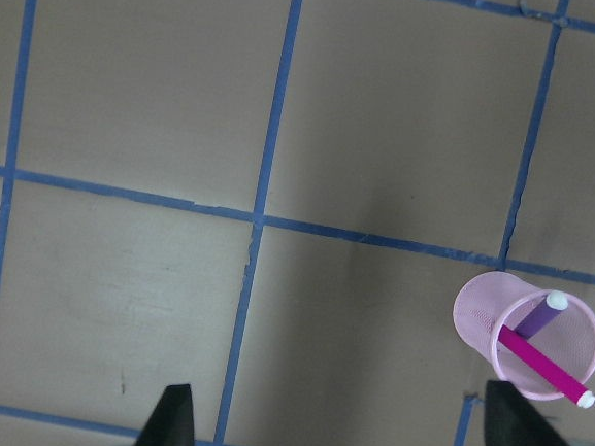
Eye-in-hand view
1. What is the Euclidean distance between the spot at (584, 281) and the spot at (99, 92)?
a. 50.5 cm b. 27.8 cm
a. 50.5 cm
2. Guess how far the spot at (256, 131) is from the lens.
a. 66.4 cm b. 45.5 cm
b. 45.5 cm
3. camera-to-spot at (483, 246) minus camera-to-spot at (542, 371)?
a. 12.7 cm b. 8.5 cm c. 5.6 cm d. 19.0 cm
b. 8.5 cm
